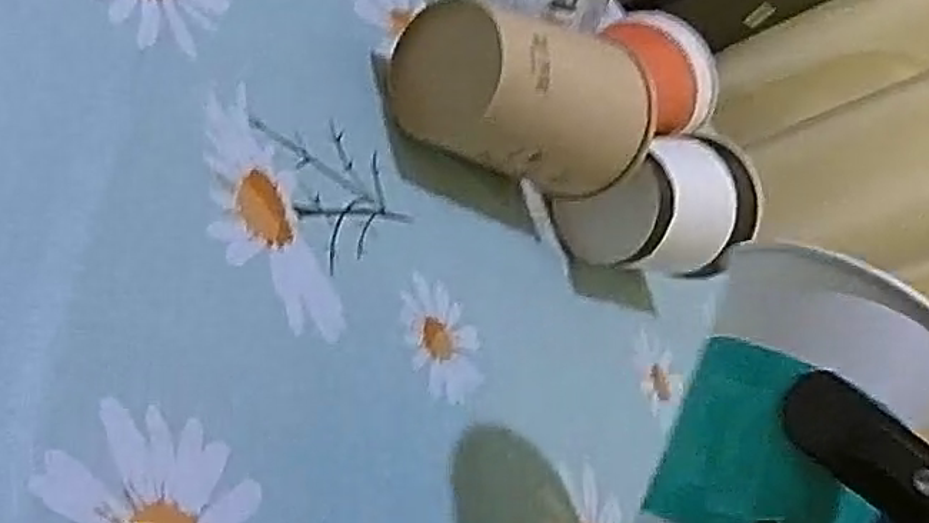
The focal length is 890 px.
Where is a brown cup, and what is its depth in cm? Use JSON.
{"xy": [529, 99], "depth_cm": 28.5}
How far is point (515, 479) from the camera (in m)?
0.29
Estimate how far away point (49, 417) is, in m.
0.16
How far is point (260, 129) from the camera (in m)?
0.24
